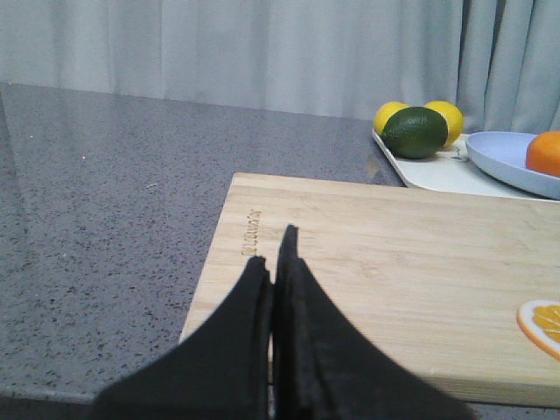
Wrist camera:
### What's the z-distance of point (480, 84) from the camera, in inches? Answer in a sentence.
In camera coordinates, point (480, 84) has a depth of 29.5 inches.

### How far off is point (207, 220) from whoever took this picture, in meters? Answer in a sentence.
The depth of point (207, 220) is 0.353 meters.

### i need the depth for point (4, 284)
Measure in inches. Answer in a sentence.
The camera is separated from point (4, 284) by 9.9 inches.

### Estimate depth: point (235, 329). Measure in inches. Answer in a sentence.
Relative to the camera, point (235, 329) sits at a depth of 3.1 inches.

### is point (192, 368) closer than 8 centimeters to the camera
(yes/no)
yes

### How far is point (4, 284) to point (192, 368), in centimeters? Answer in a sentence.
The distance of point (4, 284) from point (192, 368) is about 24.1 centimeters.

